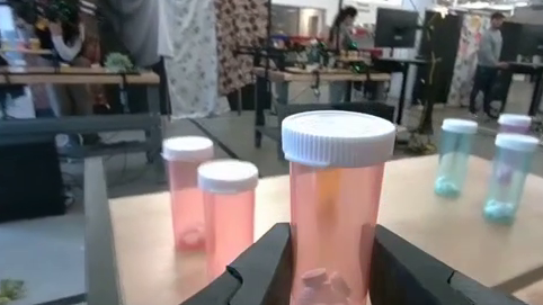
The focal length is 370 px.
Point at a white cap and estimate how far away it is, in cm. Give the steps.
Pixel: (329, 137)
Edges: (282, 138), (394, 138)
Size in pixels = 394 - 282 = 112 px
Physical size: about 2.5 cm
Depth = focal length * physical size / size in pixels = 370 * 2.5 / 112 = 8.3 cm
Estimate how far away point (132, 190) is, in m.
2.552
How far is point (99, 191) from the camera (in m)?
0.204
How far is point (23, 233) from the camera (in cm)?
207.1
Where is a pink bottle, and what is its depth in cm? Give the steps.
Pixel: (227, 176)
Edges: (205, 218), (254, 218)
Size in pixels = 254 - 205 = 49 px
Physical size: about 2.2 cm
Depth = focal length * physical size / size in pixels = 370 * 2.2 / 49 = 16.6 cm
